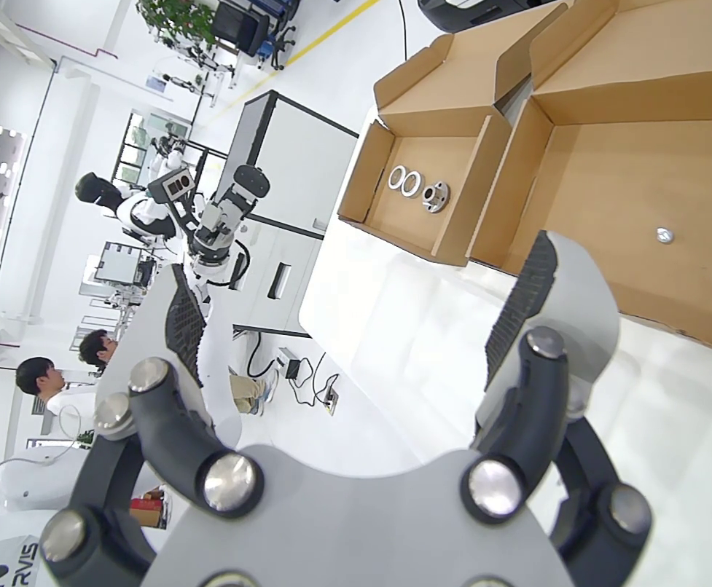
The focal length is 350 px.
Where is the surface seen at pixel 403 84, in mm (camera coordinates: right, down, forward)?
(90, -426, 667)

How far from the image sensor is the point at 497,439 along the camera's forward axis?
6.5cm

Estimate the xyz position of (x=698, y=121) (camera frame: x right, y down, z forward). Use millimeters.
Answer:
(334, -164, 291)

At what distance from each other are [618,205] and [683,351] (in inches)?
6.16

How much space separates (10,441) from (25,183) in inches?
143.67

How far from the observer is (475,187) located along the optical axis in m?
0.456

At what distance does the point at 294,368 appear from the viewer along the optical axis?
101.02 inches

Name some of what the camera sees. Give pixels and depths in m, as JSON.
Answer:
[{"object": "bolts", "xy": [663, 237], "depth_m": 0.307}]

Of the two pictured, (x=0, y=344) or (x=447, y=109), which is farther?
(x=0, y=344)

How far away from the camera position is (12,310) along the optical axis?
16.812ft

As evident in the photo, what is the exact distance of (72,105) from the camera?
479.7 cm

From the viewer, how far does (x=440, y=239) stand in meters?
0.462

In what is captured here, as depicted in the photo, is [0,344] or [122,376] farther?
[0,344]

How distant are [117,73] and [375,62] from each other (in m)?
4.899

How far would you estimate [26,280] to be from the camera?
5.103 metres

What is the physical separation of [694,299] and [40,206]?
6.887 metres

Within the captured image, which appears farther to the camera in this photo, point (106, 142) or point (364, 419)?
point (106, 142)

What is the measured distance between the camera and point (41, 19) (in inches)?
163.93
